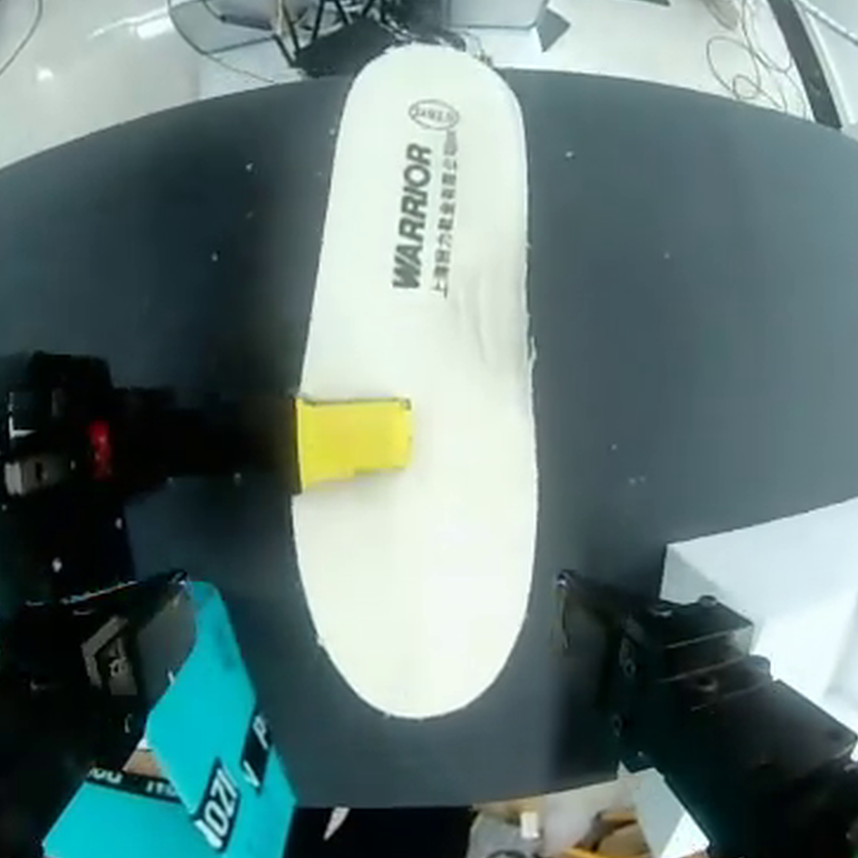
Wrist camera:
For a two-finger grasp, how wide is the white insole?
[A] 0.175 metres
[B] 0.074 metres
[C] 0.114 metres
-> [B]
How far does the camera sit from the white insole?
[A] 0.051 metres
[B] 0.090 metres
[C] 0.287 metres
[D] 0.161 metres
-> [D]
